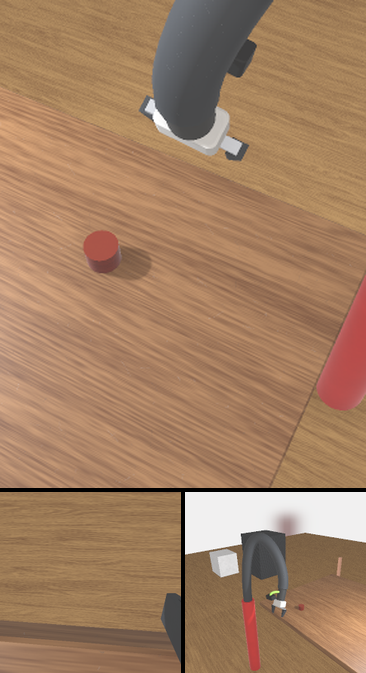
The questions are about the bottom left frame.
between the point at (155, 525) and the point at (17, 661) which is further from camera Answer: Farther: the point at (155, 525)
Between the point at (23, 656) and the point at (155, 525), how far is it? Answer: Straight line: 635 millimetres.
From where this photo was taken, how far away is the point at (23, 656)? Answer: Looks like 135 millimetres.
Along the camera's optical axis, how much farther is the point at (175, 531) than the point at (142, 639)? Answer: 578 millimetres behind.
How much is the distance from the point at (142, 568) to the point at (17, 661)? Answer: Estimated: 624 millimetres.
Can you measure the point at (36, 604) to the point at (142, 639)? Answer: approx 628 millimetres
